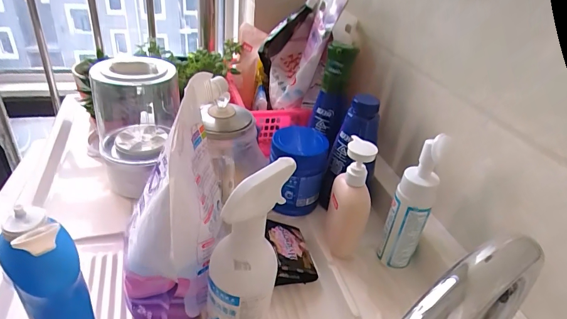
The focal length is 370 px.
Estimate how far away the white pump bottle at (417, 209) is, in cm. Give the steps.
Opposite edges: (439, 134), (394, 268)
Actual span ≈ 18.4 cm
Span in the image = √((439 − 394)² + (268 − 134)²) = 141 px
Depth = focal length × actual span / span in the image = 370 × 18.4 / 141 = 48.3 cm
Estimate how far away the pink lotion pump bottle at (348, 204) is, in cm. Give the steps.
Opposite edges: (363, 139), (339, 258)
Actual span ≈ 16.8 cm
Span in the image = √((363 − 339)² + (258 − 139)²) = 121 px
Depth = focal length × actual span / span in the image = 370 × 16.8 / 121 = 51.4 cm
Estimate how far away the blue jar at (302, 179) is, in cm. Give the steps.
Opposite edges: (302, 126), (293, 216)
Actual span ≈ 14.7 cm
Span in the image = √((302 − 293)² + (216 − 126)²) = 90 px
Depth = focal length × actual span / span in the image = 370 × 14.7 / 90 = 60.4 cm
